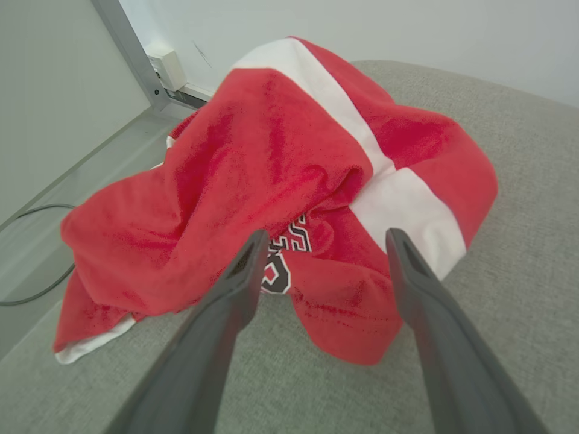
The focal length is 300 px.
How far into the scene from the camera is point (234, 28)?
55.5 centimetres

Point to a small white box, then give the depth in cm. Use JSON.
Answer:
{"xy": [167, 69], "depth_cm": 71.7}

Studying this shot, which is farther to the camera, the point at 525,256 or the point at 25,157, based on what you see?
the point at 25,157

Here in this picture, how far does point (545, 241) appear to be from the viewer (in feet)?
0.450

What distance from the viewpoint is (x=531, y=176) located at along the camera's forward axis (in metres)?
0.167

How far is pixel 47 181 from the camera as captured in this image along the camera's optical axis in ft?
2.068

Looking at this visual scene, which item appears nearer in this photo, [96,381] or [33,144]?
[96,381]

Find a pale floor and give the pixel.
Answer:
[11, 229]

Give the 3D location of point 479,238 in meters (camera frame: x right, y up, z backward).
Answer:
(0.101, -0.011, -0.144)

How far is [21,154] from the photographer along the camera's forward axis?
0.575 m

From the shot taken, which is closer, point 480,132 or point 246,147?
point 246,147

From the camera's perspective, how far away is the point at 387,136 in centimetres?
16.3

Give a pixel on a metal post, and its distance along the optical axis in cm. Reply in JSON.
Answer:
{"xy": [131, 54], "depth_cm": 66.9}

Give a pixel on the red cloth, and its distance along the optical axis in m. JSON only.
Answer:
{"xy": [275, 163], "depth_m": 0.149}

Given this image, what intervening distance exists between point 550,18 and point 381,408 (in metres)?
0.420

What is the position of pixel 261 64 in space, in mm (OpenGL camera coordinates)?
(-14, 80, -158)

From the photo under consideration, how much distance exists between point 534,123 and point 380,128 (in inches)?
5.66

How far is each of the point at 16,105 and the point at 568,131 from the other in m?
0.777

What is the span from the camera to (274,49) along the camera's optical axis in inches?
6.52

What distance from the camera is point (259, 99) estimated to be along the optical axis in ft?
0.488

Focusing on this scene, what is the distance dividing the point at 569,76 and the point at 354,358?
0.418m
